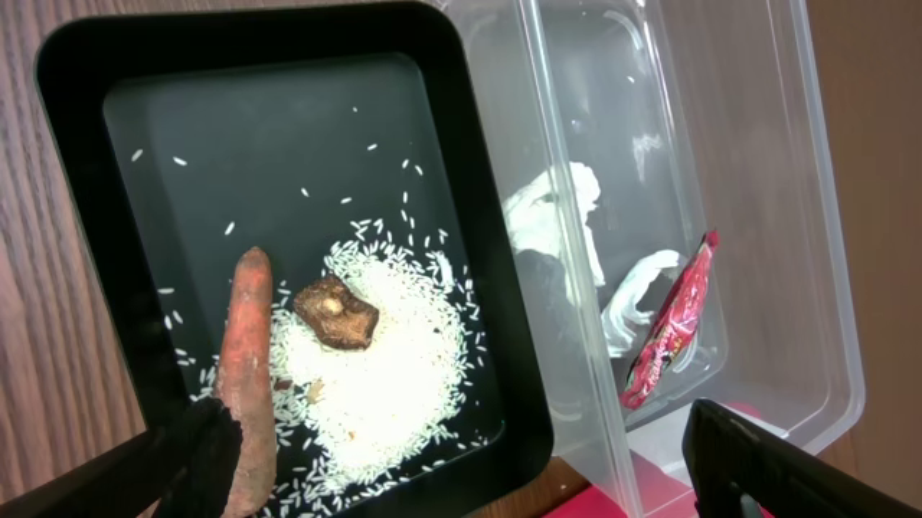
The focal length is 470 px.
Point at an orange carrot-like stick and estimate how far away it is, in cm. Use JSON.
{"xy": [245, 360], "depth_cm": 21.3}
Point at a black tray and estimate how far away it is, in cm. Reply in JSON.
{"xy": [87, 87], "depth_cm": 21.1}
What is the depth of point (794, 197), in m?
0.28
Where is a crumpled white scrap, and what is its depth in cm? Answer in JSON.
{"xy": [538, 219], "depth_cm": 28.3}
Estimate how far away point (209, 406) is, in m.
0.09
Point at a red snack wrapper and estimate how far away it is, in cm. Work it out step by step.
Position in the image: (670, 324)
Edges: (634, 409), (718, 241)
Span in the image = √((718 − 634)² + (409 − 241)²) = 188 px
Actual span ≈ 12.7 cm
Distance from the camera = focal length × actual span ÷ span in the image = 470 × 12.7 ÷ 188 = 31.8 cm
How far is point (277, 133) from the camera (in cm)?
24.8
